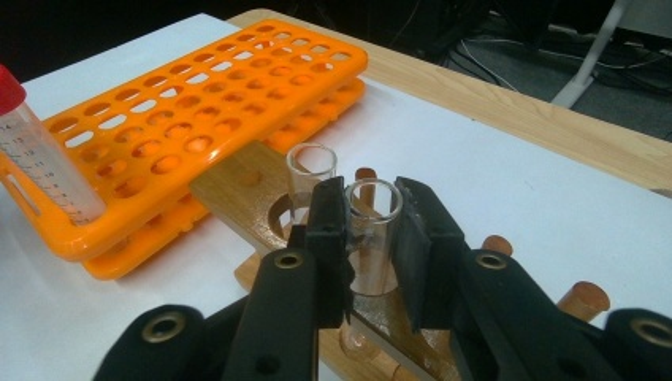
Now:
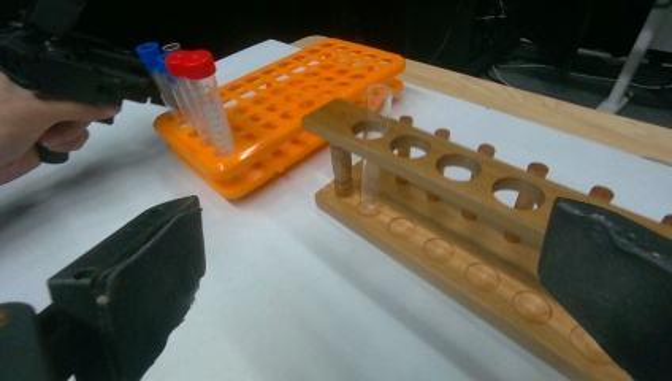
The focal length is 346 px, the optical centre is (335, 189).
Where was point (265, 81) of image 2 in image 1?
[172, 84]
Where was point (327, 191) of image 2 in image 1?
[252, 266]
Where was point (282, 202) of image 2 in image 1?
[191, 276]
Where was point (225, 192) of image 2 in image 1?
[99, 273]
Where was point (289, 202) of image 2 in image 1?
[200, 276]
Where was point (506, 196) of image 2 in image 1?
hidden
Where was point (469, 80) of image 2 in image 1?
[447, 74]
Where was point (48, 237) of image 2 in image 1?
out of view
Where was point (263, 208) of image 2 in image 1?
[162, 288]
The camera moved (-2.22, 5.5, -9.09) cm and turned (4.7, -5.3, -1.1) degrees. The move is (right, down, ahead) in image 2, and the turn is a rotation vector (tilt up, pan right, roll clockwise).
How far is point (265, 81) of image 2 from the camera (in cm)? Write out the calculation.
In image 1: (172, 84)
Lens distortion: small
Without the rotation = (172, 84) rotated by (-4.7, 5.3, 1.1) degrees = (214, 115)
Parallax in x = 214 - 265 = -51 px
Pixels from centre = 214 - 335 = -121 px
Depth = (focal length * move right - pixels from centre * move ahead) / parallax = (346 * (-2.22) - (-121) * (-9.09)) / (-51) = (-768.12 - 1099.89) / (-51) = -1868.01 / (-51) = 36.6 cm
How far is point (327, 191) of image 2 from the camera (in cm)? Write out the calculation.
In image 1: (252, 266)
Lens distortion: small
Without the rotation = (252, 266) rotated by (-4.7, 5.3, 1.1) degrees = (282, 293)
Parallax in y = 293 - 191 = 102 px
Pixels from centre = 293 - 189 = 104 px
Depth = (focal length * move down - pixels from centre * move ahead) / parallax = (346 * 5.5 - 104 * (-9.09)) / 102 = (1903 - (-945.36)) / 102 = 2848.36 / 102 = 27.9 cm
